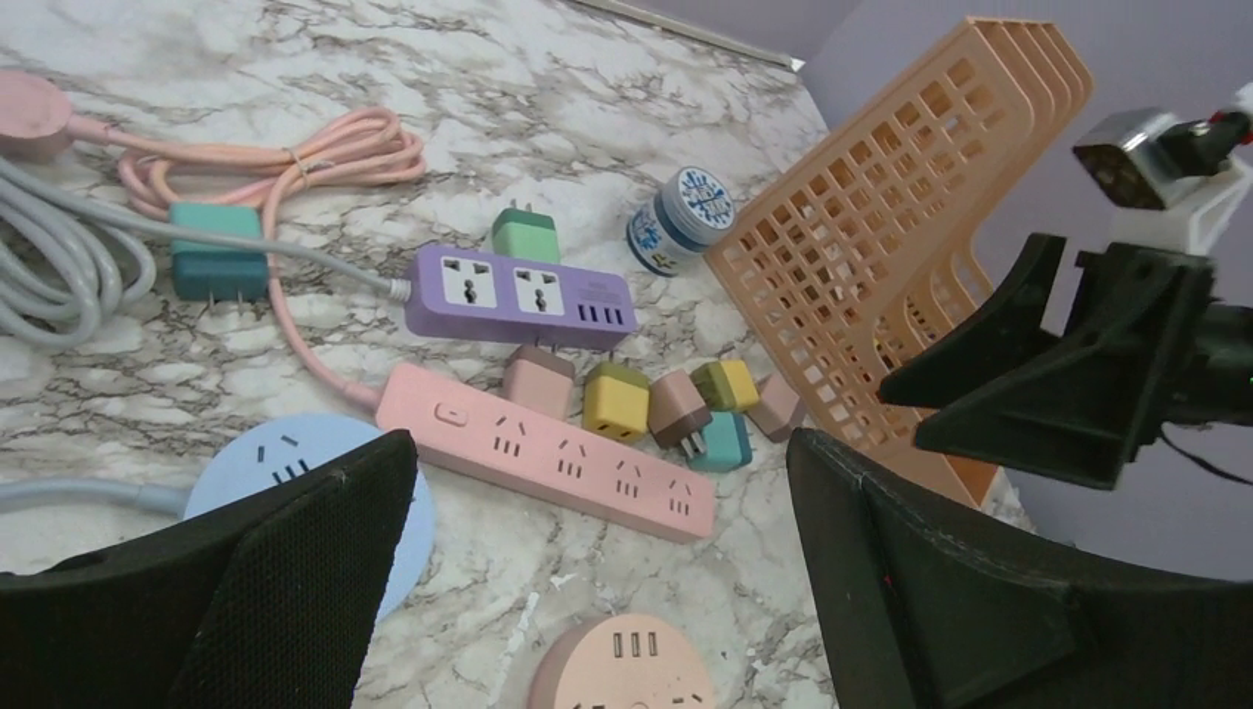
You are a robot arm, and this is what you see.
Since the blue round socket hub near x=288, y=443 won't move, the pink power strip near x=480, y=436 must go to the left in the image to meet it.
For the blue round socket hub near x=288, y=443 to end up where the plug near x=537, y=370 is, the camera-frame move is 0.103 meters right, 0.034 meters up and 0.103 meters forward.
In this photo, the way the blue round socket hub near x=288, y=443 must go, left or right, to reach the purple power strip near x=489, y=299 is right.
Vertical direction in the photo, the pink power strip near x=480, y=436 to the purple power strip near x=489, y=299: up.
